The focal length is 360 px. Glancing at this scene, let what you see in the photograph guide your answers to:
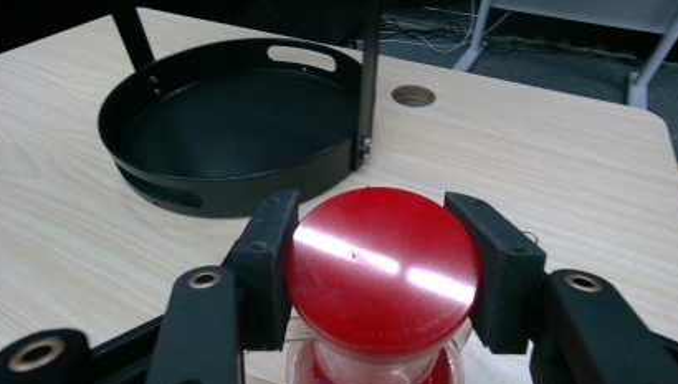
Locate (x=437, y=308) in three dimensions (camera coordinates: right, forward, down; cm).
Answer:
(2.0, 7.1, 2.3)

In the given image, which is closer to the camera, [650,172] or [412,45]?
[650,172]

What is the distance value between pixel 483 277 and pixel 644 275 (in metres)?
0.239

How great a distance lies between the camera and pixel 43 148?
345 millimetres

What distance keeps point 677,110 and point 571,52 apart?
0.624 metres

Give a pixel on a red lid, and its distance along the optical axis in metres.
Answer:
(382, 270), 0.077 metres

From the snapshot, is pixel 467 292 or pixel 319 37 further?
pixel 319 37

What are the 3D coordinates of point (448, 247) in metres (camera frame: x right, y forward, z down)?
(0.025, 0.081, 0.013)

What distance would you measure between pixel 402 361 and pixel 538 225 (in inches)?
9.67

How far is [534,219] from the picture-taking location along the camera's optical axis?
0.905 ft

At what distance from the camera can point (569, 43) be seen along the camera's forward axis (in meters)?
1.927

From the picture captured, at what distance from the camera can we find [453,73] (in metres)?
0.448

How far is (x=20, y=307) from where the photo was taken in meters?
0.227

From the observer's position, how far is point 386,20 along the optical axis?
2.196m

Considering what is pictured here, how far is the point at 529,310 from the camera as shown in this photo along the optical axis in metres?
0.072

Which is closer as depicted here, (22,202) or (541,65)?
(22,202)

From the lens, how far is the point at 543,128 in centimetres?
36.3

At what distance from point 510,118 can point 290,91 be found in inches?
9.49
